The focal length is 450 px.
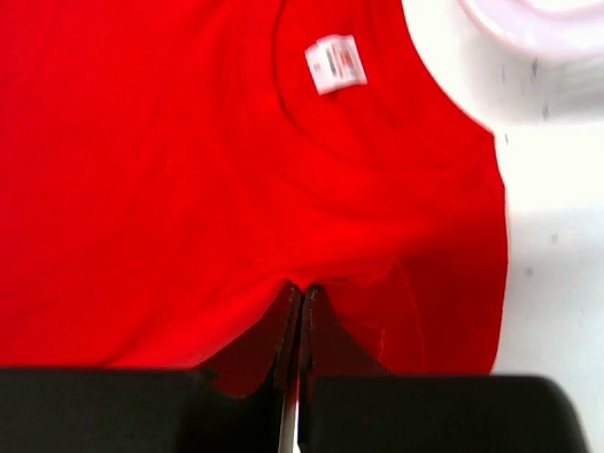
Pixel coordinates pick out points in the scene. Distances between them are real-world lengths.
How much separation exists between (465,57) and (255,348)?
0.209m

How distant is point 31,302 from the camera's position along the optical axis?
1.072ft

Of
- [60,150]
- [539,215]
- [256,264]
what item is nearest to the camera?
[539,215]

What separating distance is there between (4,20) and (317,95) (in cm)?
22.0

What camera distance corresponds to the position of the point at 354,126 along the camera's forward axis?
252 mm

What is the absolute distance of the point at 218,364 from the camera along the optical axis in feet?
0.266

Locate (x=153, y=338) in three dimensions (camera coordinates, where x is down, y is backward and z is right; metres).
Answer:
(0.075, -0.303, -0.099)

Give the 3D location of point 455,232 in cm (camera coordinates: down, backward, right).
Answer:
(0.3, -24.3, 8.4)

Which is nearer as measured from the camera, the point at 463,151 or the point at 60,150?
the point at 463,151

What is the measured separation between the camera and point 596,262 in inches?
9.02

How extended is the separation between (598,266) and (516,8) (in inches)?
6.17

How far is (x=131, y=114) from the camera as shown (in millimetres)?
288

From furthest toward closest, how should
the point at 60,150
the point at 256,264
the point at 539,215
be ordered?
1. the point at 60,150
2. the point at 256,264
3. the point at 539,215

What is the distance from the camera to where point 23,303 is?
0.329 meters

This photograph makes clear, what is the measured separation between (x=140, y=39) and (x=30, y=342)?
22.8 cm

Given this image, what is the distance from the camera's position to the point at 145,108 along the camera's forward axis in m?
0.285

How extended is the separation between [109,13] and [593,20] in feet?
0.871

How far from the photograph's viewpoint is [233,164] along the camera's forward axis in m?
0.274

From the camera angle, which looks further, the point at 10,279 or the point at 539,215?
the point at 10,279

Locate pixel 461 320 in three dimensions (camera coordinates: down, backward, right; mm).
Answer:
(53, -248, 90)

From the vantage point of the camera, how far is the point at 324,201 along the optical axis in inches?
10.31

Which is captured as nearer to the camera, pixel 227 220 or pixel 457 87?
pixel 457 87

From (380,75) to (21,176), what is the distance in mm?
250
